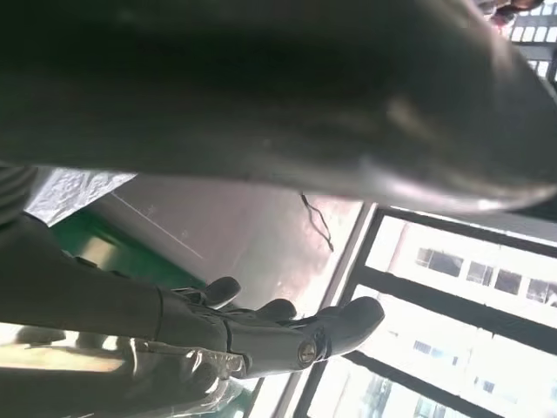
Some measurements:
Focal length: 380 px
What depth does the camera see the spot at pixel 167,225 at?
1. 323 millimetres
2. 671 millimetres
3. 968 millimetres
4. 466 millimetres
1.
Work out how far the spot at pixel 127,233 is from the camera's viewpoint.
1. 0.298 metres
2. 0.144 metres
1.
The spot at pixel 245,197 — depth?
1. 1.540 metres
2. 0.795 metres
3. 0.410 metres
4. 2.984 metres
3.
